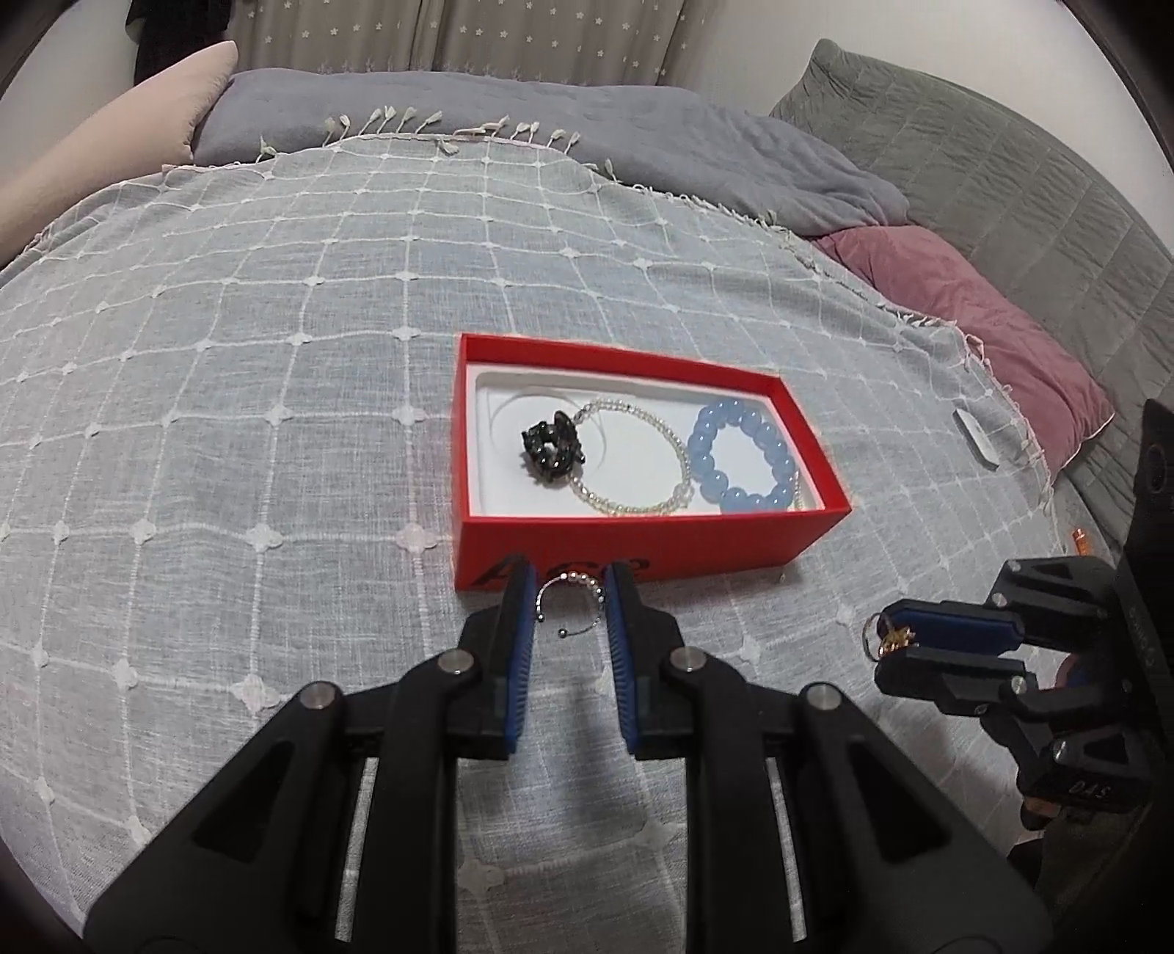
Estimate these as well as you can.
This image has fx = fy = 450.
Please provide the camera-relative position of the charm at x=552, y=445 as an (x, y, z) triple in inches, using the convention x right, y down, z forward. (-0.3, -0.3, 6.9)
